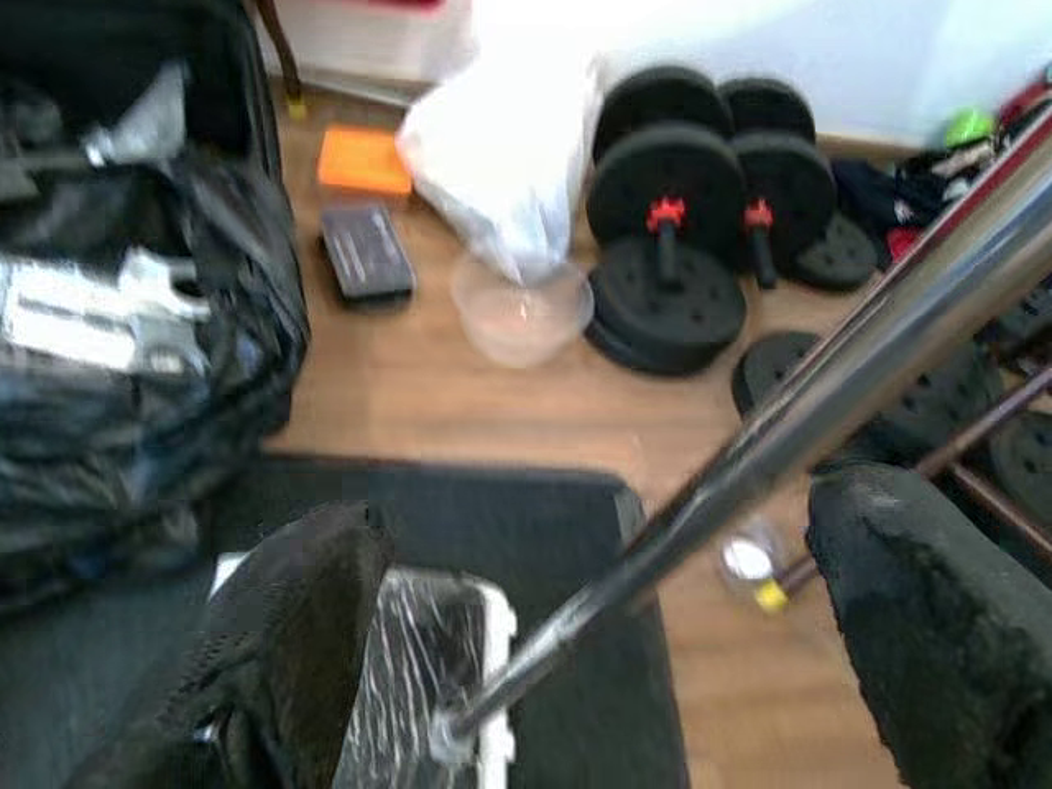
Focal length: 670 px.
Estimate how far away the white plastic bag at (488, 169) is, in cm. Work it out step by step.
True span ≈ 24.5 cm
Opposite edges: (471, 248), (515, 53)
Apparent span = √((515 − 471)² + (248 − 53)²) = 200 px
Distance from the camera = focal length × true span ÷ apparent span = 670 × 24.5 ÷ 200 = 82.1 cm
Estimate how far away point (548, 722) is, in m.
0.550
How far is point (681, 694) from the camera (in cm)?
59.0
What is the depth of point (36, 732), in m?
0.475
